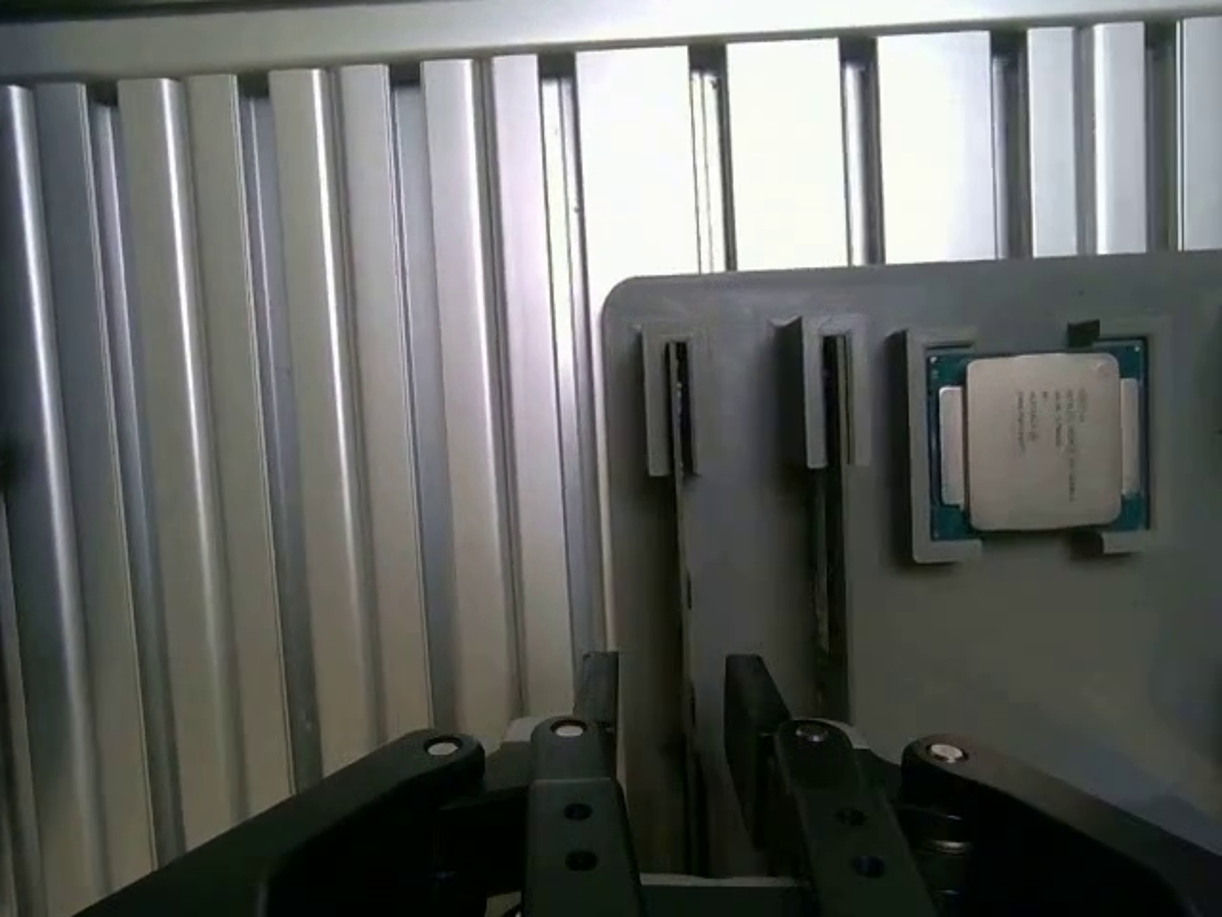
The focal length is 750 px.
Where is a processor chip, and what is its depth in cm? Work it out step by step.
Position in the image: (1041, 411)
Endpoints: (1041, 353), (1046, 527)
Apparent span = √((1046 - 1041)² + (527 - 353)²) = 174 px
Physical span ≈ 4.2 cm
Distance from the camera = focal length × physical span / apparent span = 750 × 4.2 / 174 = 18.1 cm
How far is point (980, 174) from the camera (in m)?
0.197
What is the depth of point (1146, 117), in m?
0.199
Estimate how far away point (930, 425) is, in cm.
18.2
